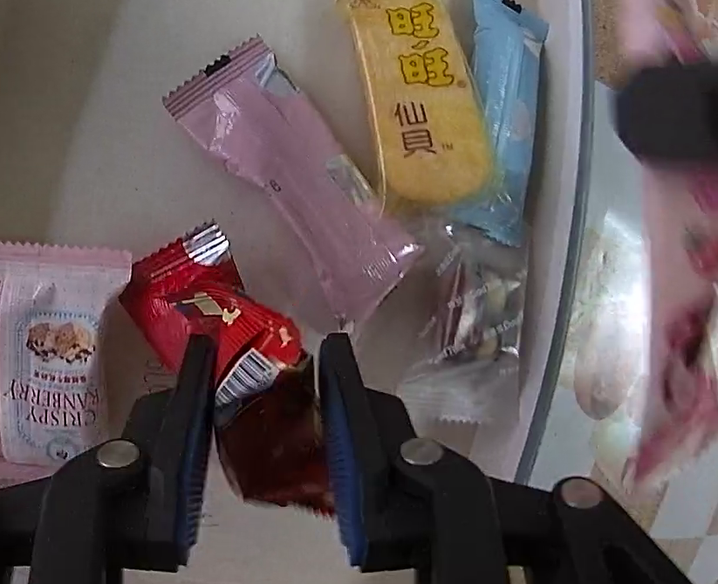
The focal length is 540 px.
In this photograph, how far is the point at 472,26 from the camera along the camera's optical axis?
0.189 meters

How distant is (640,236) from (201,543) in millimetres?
220

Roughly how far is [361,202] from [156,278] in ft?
0.217

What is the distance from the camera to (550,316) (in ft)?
0.581

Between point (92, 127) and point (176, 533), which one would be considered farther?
point (92, 127)

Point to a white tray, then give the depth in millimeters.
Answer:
(122,14), 150 millimeters

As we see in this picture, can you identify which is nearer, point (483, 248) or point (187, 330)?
point (187, 330)

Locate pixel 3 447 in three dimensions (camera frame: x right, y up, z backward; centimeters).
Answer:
(-10.2, -5.0, -12.9)

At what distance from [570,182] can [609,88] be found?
0.077 meters

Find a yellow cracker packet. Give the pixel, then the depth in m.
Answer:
[417,92], 0.159 m

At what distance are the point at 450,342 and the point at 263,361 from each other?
74 mm

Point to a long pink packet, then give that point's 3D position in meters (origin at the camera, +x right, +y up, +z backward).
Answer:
[278,154], at (-0.024, 0.041, -0.156)

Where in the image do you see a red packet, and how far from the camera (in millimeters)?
(216, 310), 133 millimeters

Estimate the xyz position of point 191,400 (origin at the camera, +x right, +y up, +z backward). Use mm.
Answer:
(-30, -20, -92)

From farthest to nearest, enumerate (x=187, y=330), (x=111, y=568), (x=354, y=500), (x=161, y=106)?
(x=161, y=106), (x=187, y=330), (x=354, y=500), (x=111, y=568)

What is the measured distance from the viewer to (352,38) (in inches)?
6.91

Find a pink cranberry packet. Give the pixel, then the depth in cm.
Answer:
(30, 346), 13.1 cm

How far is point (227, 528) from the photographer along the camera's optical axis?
17.3cm

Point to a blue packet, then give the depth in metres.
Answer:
(509, 92), 0.180 metres

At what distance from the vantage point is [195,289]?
0.455ft

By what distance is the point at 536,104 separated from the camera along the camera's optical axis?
0.184 metres

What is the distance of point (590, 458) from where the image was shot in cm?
22.1

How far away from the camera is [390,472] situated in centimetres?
8.2
